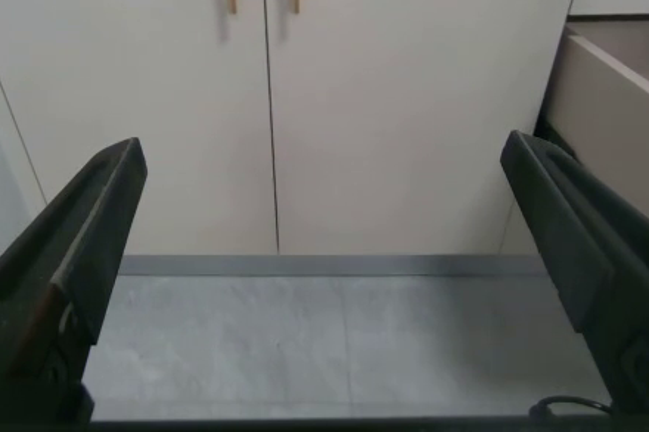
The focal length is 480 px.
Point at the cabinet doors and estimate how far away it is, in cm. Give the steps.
Location: (412, 49)
Edge pixels: (270, 77), (546, 77)
Span in pixels = 546 − 270 = 276 px
True span ≈ 40.9 cm
Depth = focal length × true span / span in pixels = 480 × 40.9 / 276 = 71.1 cm
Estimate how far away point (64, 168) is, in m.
0.800
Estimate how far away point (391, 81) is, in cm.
71.5
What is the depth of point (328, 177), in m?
0.822
